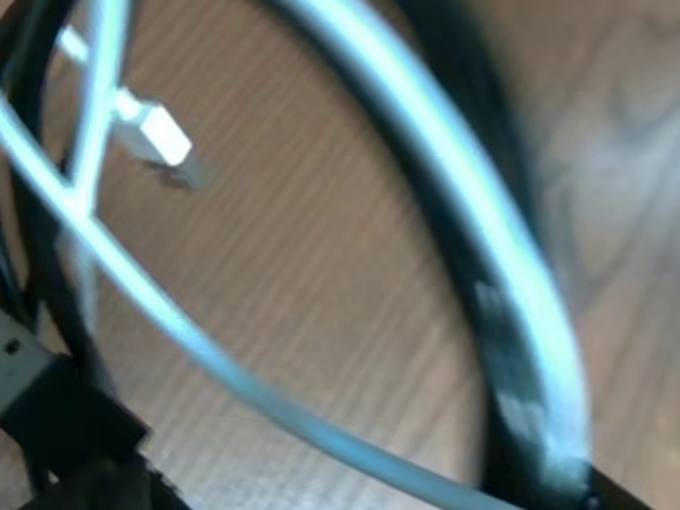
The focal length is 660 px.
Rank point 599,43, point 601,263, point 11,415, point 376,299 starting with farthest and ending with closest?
1. point 599,43
2. point 601,263
3. point 376,299
4. point 11,415

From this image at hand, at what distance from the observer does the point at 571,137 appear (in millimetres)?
314

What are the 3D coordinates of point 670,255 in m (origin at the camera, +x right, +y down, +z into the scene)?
(0.168, 0.000, 0.333)

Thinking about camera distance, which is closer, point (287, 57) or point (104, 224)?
point (104, 224)

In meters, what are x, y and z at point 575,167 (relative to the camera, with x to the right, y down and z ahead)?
(0.111, -0.041, 0.311)

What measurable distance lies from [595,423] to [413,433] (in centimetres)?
9.6

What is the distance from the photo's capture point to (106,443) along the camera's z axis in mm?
102

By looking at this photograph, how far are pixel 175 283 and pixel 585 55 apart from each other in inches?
9.56

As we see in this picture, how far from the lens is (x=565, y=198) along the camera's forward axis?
30.2cm

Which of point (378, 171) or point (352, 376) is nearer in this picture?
point (352, 376)

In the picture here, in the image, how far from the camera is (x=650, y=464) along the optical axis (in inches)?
11.54

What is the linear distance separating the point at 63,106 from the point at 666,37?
0.331 metres

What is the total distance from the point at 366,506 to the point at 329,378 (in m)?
0.044

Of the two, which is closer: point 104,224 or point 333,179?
point 104,224

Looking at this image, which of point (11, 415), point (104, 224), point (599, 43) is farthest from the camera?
point (599, 43)

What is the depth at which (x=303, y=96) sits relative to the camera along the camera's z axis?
0.242m

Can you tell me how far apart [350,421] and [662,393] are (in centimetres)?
17.0

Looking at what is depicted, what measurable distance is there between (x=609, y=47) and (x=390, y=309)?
0.205 metres

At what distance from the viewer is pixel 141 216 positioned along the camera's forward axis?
0.203m

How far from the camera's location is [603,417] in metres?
0.285

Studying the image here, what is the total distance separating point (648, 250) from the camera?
12.79 inches

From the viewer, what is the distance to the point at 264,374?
0.212 metres

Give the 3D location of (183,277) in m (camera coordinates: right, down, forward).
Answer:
(-0.049, 0.007, 0.205)
